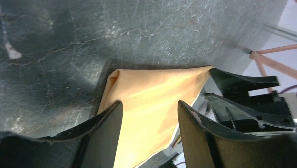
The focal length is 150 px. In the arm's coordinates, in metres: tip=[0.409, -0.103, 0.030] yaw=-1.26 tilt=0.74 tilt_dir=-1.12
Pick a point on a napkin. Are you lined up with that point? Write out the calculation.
Napkin: at (154, 101)
Spot straight below the gripper: (137, 93)
Error right in the picture ≈ 0.027 m
Error up in the picture ≈ -0.039 m
Picture right, in the arm's axes = (cos(yaw), sin(yaw)) = (cos(-1.26), sin(-1.26)) = (0.306, -0.952)
Picture up, in the arm's axes = (-sin(yaw), cos(yaw)) = (0.952, 0.306)
Move = error right × picture right + error up × picture up = 0.027 × (0.306, -0.952) + (-0.039) × (0.952, 0.306) = (-0.029, -0.038) m
Goal = tip + move = (0.409, -0.103) + (-0.029, -0.038) = (0.380, -0.141) m
Length of the move = √((-0.029)² + (-0.038)²) = 0.048 m
Lined up (within 0.02 m)? 0.048 ≥ 0.02, so no
